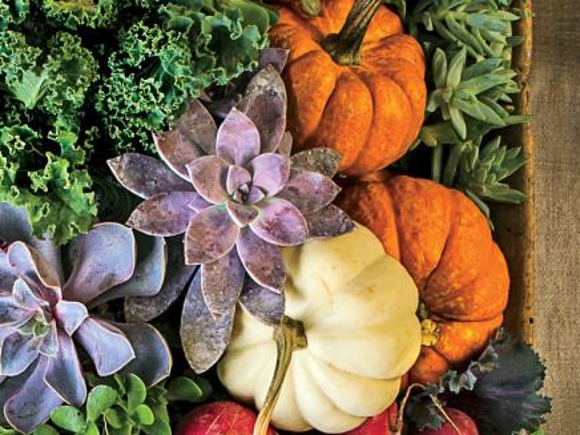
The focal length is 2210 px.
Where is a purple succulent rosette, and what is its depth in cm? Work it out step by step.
Position in the image: (228, 212)
Endpoints: (189, 362), (270, 63)
Span in the image = sqrt((270 - 189)^2 + (362 - 63)^2) = 310 px
Real span ≈ 12.1 cm
Depth = focal length * real span / span in the image = 2210 * 12.1 / 310 = 86.3 cm
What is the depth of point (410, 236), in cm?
92.1
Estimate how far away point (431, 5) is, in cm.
96.1
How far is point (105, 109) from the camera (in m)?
0.864
